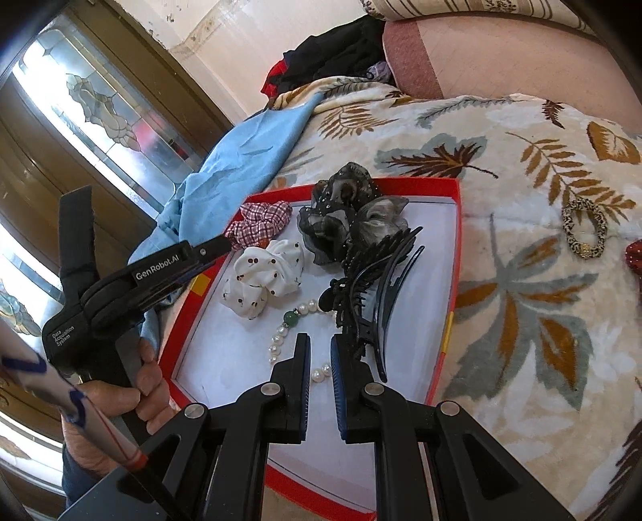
Give the depth of the white dotted scrunchie near column 264, row 276 relative to the camera. Use centimeters.
Answer:
18.9 centimetres
I want to know how far the leaf-patterned bed cover near column 521, row 320 is from the camera. Use centimeters.
Answer:
12.5 centimetres
Estimate how far from the lens the surface at column 381, row 156 is. Use centimeters.
Answer:
28.8 centimetres
What distance is the surface at column 469, row 338 from the camera at in centimeters?
Answer:
14.1 centimetres
